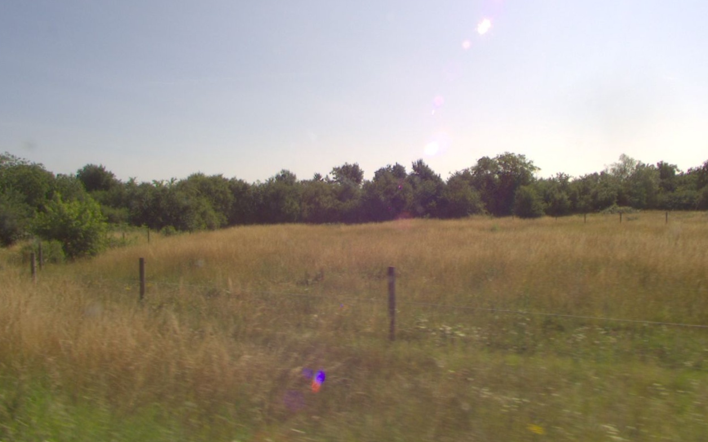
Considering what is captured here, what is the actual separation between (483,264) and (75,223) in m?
21.8

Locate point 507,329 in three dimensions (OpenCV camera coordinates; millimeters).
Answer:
(2527, 1722, 9016)

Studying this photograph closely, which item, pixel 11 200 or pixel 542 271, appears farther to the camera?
pixel 11 200

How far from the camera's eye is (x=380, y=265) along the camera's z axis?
19.4 metres

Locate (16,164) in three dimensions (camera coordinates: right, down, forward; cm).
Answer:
(-4496, -723, 7547)

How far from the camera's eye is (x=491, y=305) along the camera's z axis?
12.8 meters

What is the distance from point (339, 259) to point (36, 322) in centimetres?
1550

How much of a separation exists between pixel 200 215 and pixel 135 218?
10.7 m

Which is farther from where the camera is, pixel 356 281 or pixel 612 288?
pixel 356 281

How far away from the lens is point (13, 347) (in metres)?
7.02

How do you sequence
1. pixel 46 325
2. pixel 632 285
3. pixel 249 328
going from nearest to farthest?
pixel 46 325 → pixel 249 328 → pixel 632 285

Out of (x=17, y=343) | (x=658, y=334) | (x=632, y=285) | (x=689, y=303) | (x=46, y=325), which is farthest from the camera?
(x=632, y=285)

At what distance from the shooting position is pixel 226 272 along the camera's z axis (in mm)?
21188

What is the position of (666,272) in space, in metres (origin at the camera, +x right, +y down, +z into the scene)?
(8.53, 1.34, 14.82)

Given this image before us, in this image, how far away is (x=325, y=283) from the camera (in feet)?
58.2

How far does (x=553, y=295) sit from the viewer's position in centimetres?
1278

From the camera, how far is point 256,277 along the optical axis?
18.8 metres

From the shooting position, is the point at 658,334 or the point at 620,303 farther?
the point at 620,303

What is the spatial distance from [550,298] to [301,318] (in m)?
6.01

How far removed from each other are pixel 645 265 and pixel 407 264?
26.9 feet

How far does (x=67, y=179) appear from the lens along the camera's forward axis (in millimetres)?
79322

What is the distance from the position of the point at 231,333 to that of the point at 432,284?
7351 mm

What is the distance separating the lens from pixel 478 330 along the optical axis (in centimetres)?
962
